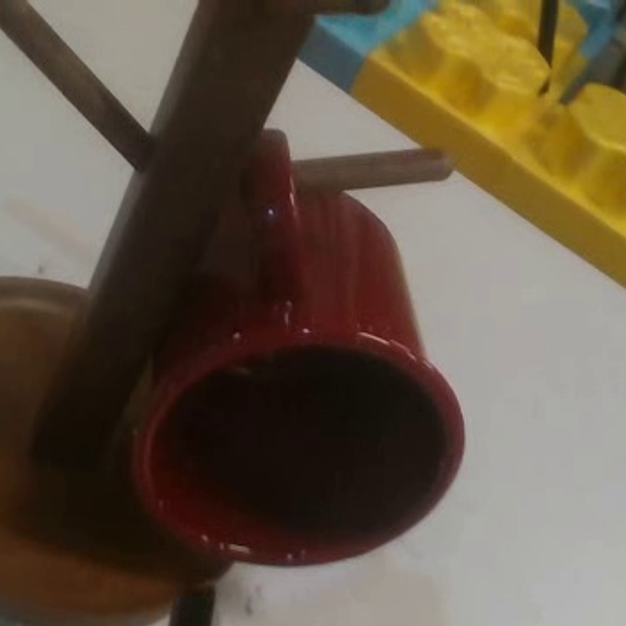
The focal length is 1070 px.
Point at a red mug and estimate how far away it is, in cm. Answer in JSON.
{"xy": [299, 436], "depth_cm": 38.1}
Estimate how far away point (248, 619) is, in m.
0.375
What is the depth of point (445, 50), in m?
0.909
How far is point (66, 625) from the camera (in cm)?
33.4
